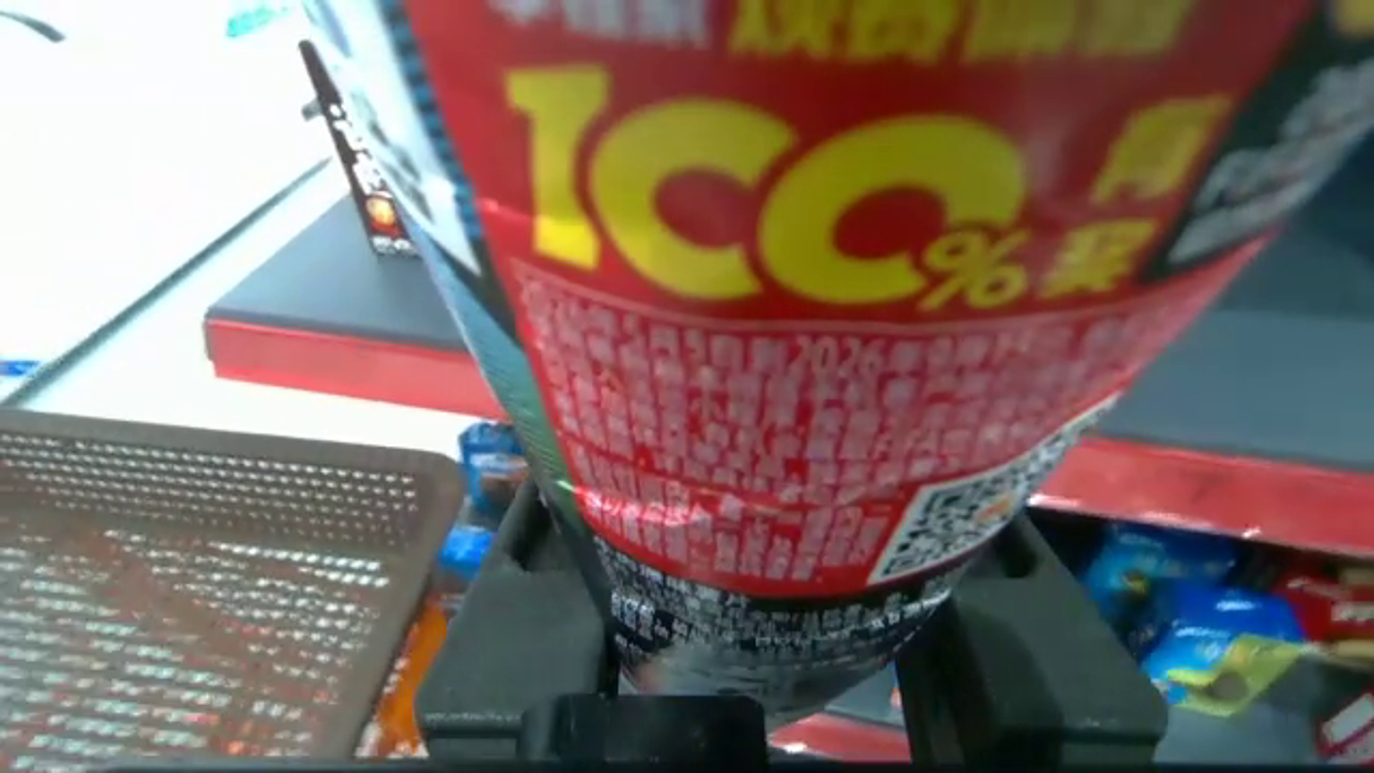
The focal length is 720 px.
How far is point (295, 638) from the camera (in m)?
0.427
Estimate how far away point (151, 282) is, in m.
1.845
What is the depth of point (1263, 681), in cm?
62.4
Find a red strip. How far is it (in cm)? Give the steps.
Position in the image: (288, 357)
Edge pixels: (350, 397), (359, 337)
Apparent size = sqrt((359 - 350)^2 + (397 - 337)^2) = 61 px
Actual size: about 3.9 cm
Distance from the camera = focal length * actual size / apparent size = 720 * 3.9 / 61 = 46.0 cm
